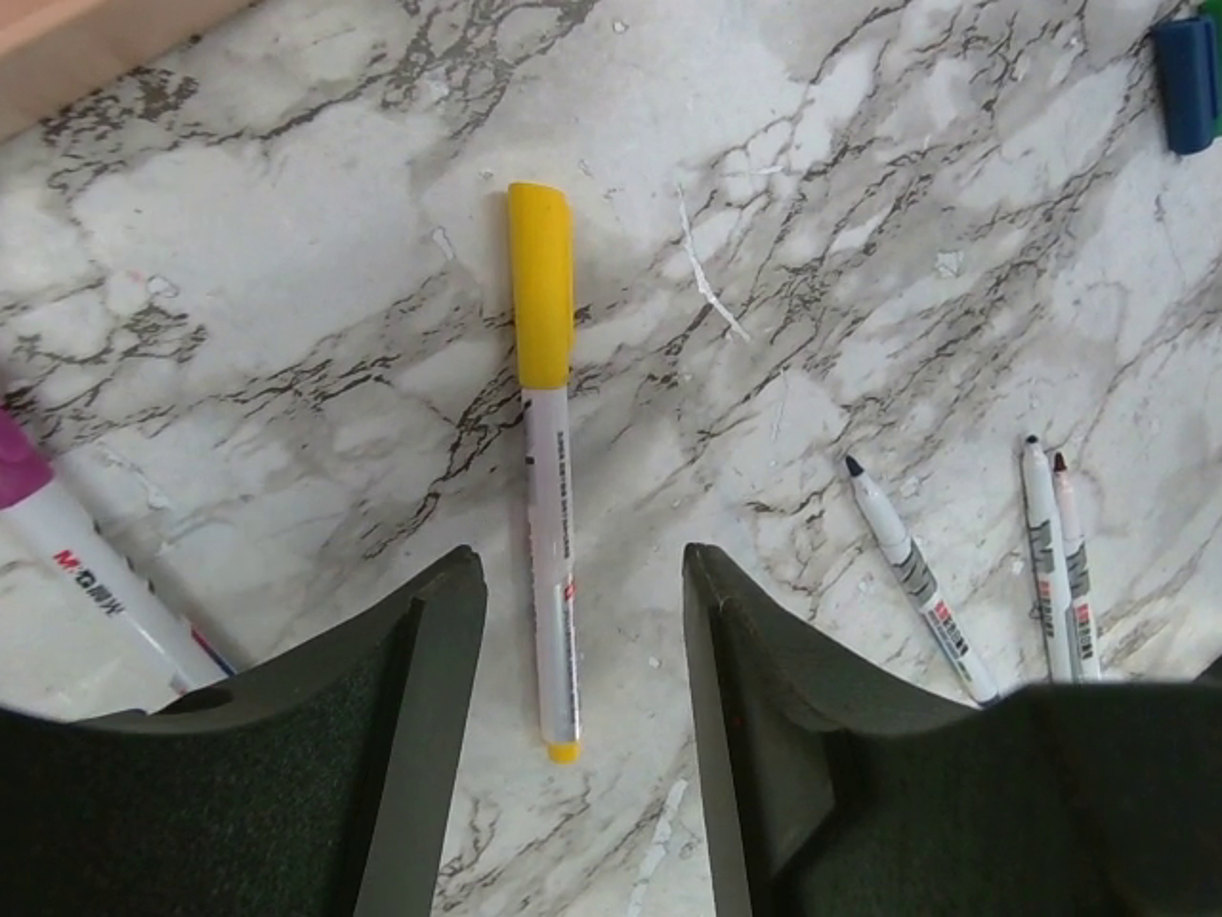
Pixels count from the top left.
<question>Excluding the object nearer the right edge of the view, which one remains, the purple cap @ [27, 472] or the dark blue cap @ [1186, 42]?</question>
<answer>the purple cap</answer>
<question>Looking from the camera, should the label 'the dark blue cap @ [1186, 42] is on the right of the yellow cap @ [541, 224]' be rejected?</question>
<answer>no</answer>
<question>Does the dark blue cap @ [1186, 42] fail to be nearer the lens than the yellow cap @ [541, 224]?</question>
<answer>yes</answer>
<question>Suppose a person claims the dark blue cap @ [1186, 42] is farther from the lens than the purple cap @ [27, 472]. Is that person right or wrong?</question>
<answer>right</answer>
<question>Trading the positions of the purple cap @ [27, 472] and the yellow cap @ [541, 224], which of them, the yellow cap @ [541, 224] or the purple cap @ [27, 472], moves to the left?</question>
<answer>the yellow cap</answer>
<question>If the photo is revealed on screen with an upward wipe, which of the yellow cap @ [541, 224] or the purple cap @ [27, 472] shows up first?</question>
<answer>the purple cap</answer>
